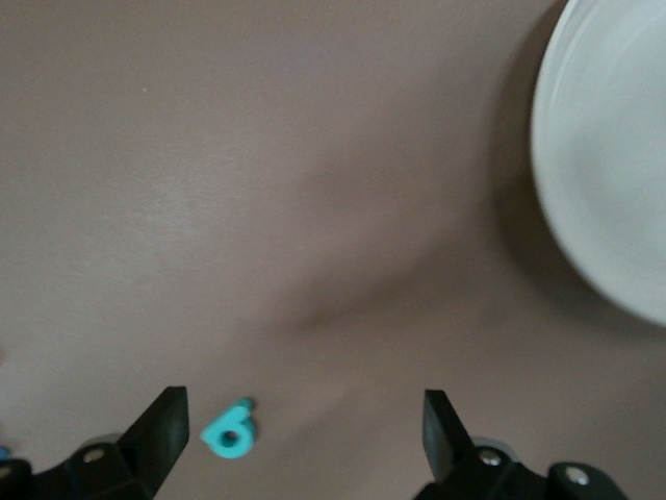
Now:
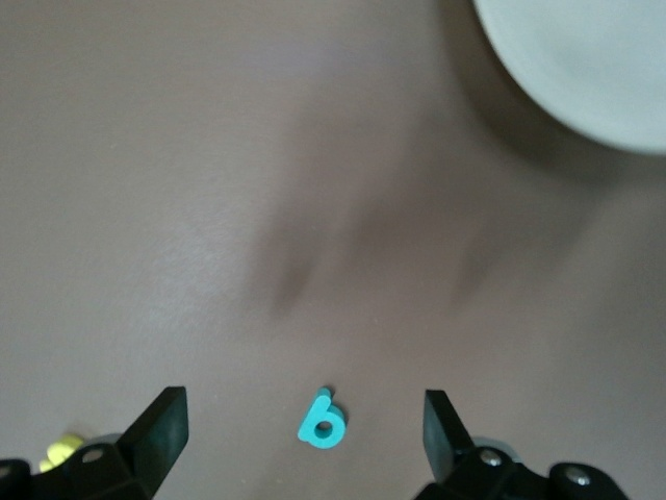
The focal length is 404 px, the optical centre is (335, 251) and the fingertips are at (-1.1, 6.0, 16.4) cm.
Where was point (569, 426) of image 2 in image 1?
out of view
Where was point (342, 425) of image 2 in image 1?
[251, 441]
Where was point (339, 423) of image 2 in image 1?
[248, 438]
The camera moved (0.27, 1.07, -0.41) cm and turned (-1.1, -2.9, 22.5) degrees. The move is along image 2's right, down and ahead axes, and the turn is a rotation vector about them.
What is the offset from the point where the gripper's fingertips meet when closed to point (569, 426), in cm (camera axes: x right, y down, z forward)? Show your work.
Same point in image 1: out of view, so can't triangulate
Depth: about 24.1 cm
Right of the camera: about 14.1 cm
Down from the camera: about 10.6 cm
From the fingertips = (right, down, depth) - fingertips = (14.1, 10.6, 24.1) - (-1.1, 6.0, 16.4) = (15.2, 4.6, 7.7) cm
Between the fingers? no
